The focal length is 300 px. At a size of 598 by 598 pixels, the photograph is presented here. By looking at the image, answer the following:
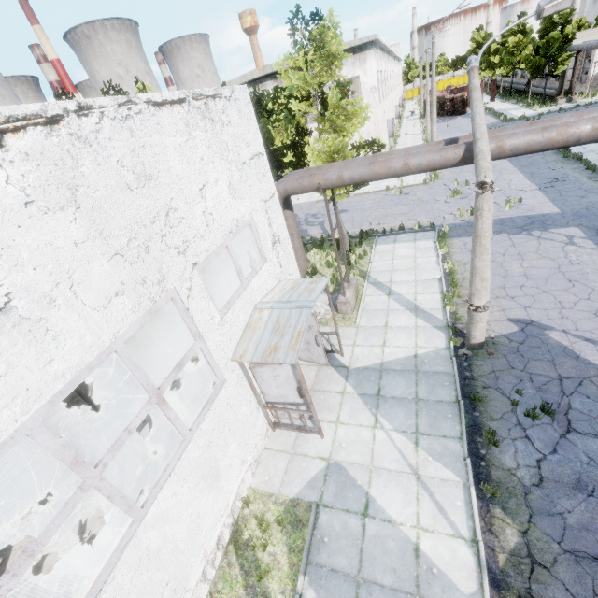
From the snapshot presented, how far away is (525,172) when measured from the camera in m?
19.7

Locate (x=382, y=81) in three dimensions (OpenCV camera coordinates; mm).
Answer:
(8849, -22989, 31641)

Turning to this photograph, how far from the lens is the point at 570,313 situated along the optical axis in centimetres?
921

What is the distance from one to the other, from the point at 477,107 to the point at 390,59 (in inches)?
1723

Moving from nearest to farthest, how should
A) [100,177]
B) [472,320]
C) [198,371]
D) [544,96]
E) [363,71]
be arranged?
[100,177]
[472,320]
[198,371]
[363,71]
[544,96]

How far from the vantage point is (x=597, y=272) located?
1039 cm

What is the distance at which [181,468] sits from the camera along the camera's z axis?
17.3ft

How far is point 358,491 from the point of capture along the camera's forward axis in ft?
21.6

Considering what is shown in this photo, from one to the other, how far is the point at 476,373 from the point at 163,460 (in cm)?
907

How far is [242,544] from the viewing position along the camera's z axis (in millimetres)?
6316

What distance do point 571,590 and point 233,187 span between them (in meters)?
9.56

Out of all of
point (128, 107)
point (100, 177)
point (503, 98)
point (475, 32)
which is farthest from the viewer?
point (475, 32)

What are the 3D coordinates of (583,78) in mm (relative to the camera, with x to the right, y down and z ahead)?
(36130, -28061, 37969)

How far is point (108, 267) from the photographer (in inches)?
164

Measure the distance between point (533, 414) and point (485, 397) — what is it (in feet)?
3.39

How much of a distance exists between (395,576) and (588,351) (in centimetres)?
747

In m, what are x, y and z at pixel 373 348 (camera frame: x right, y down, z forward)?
(2.50, 1.65, 10.05)

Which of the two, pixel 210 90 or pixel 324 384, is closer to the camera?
pixel 210 90

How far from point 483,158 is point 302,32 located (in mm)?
9416

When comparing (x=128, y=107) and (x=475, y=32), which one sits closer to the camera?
(x=128, y=107)

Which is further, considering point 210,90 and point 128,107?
point 210,90

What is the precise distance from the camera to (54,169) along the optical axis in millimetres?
3572

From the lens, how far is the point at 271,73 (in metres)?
26.8
